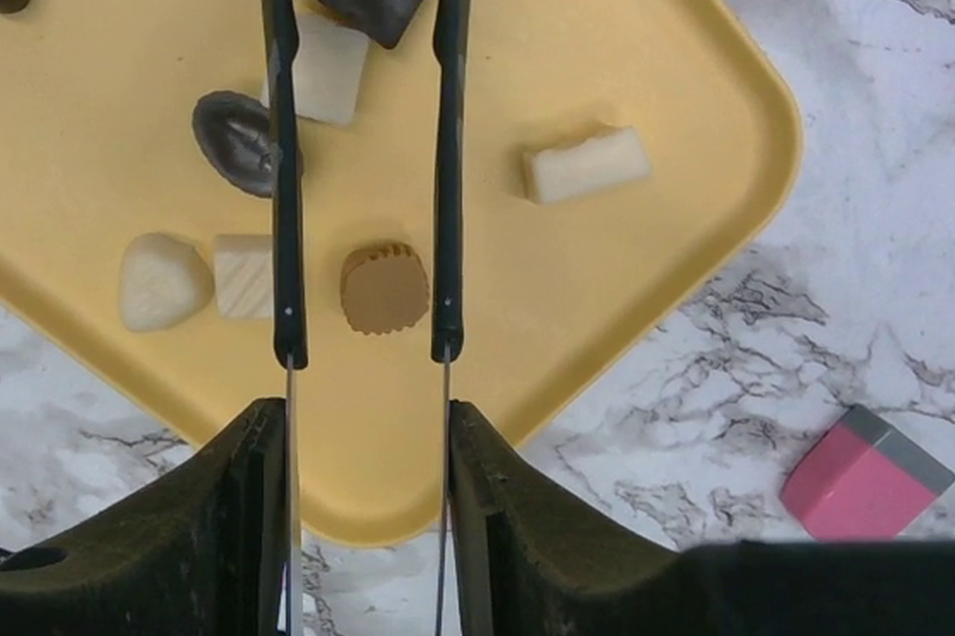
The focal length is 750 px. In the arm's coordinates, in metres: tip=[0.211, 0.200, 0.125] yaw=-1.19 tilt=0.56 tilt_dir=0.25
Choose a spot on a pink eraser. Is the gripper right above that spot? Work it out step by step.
Pink eraser: at (866, 479)
Going straight down, the gripper lands at: (356, 289)
Offset right in the picture ~ 0.191 m
Offset up in the picture ~ -0.083 m
Picture right, in the arm's axes = (cos(yaw), sin(yaw)) = (cos(-1.19), sin(-1.19)) = (0.372, -0.928)
Picture up, in the arm's axes = (-sin(yaw), cos(yaw)) = (0.928, 0.372)
Move = offset right * picture right + offset up * picture up = 0.191 * (0.372, -0.928) + (-0.083) * (0.928, 0.372) = (-0.006, -0.208) m
Goal = tip + move = (0.211, 0.200) + (-0.006, -0.208) = (0.205, -0.008) m
Length of the move = sqrt((-0.006)**2 + (-0.208)**2) = 0.208 m
Lined up (within 0.02 m)? 0.208 >= 0.02, so no
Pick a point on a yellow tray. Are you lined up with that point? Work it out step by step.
Yellow tray: at (14, 144)
Going straight down, the gripper lands at: (356, 289)
Offset right in the picture ~ -0.104 m
Offset up in the picture ~ 0.046 m
Picture right, in the arm's axes = (cos(yaw), sin(yaw)) = (cos(-1.19), sin(-1.19)) = (0.372, -0.928)
Picture up, in the arm's axes = (-sin(yaw), cos(yaw)) = (0.928, 0.372)
Move = offset right * picture right + offset up * picture up = -0.104 * (0.372, -0.928) + 0.046 * (0.928, 0.372) = (0.004, 0.114) m
Goal = tip + move = (0.211, 0.200) + (0.004, 0.114) = (0.215, 0.314) m
Length of the move = sqrt(0.004**2 + 0.114**2) = 0.114 m
Lined up (within 0.02 m)? 0.114 >= 0.02, so no
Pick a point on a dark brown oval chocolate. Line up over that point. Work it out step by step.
Dark brown oval chocolate: at (231, 115)
Going straight down, the gripper lands at: (356, 289)
Offset right in the picture ~ -0.034 m
Offset up in the picture ~ 0.055 m
Picture right, in the arm's axes = (cos(yaw), sin(yaw)) = (cos(-1.19), sin(-1.19)) = (0.372, -0.928)
Picture up, in the arm's axes = (-sin(yaw), cos(yaw)) = (0.928, 0.372)
Move = offset right * picture right + offset up * picture up = -0.034 * (0.372, -0.928) + 0.055 * (0.928, 0.372) = (0.038, 0.052) m
Goal = tip + move = (0.211, 0.200) + (0.038, 0.052) = (0.249, 0.252) m
Length of the move = sqrt(0.038**2 + 0.052**2) = 0.064 m
Lined up before the move (within 0.02 m)? 0.064 >= 0.02, so no
